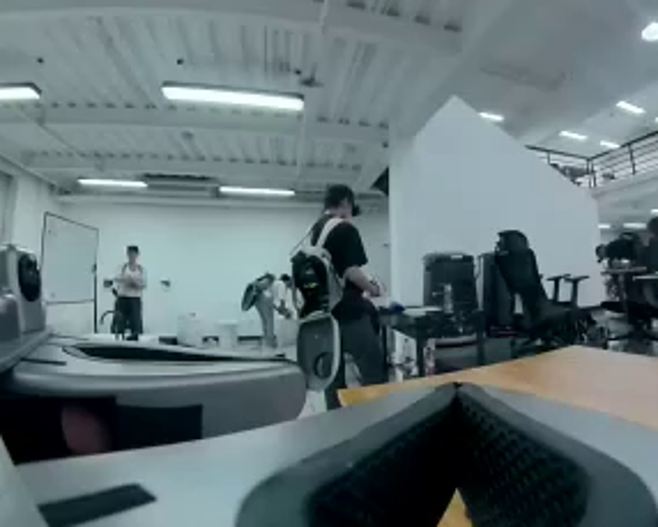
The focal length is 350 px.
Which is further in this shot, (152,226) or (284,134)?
(152,226)

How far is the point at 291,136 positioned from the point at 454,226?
7.037ft

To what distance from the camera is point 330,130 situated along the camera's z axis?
3.84 meters

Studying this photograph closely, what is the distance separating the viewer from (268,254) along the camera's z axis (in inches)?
225.92

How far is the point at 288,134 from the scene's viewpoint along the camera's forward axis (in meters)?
3.85

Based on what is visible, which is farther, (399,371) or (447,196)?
(447,196)

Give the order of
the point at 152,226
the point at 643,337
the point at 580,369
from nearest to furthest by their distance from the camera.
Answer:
the point at 580,369 → the point at 643,337 → the point at 152,226

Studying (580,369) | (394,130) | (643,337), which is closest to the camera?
(580,369)

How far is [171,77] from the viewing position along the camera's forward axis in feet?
9.95

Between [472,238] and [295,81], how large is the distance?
260.6 centimetres

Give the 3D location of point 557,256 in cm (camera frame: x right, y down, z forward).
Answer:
(323.1, -3.2, 423.6)

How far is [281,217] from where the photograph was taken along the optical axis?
5758mm

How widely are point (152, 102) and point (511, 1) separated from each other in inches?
138.42

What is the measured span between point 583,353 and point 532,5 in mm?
1915

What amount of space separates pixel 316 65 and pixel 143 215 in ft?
13.00

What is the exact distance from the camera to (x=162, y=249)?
556.8cm

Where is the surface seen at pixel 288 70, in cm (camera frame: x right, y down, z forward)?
(-43.6, -164.9, 287.6)

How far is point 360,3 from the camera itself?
195.7 centimetres

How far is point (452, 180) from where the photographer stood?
387.1 cm

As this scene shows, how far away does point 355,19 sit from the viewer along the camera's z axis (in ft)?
6.56

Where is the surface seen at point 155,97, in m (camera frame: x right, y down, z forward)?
(-1.854, -1.578, 3.399)

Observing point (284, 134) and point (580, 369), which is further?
point (284, 134)

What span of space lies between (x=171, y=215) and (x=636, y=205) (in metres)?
8.24
